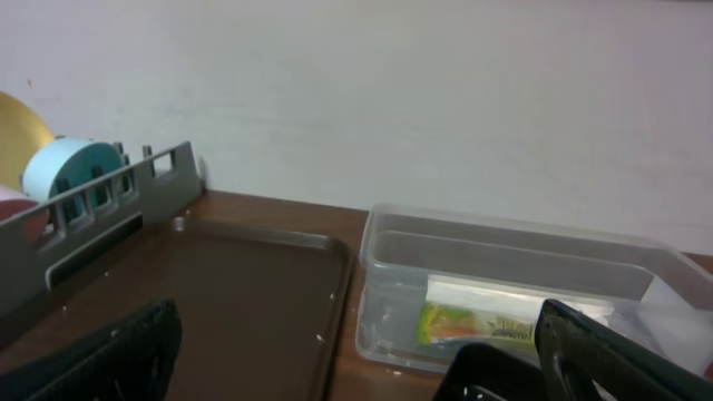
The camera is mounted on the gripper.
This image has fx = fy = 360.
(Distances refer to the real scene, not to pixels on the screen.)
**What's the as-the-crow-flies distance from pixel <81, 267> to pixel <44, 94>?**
About 43.3 cm

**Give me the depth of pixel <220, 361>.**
About 31.9 cm

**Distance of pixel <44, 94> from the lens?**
About 64.5 cm

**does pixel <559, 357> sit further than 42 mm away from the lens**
Yes

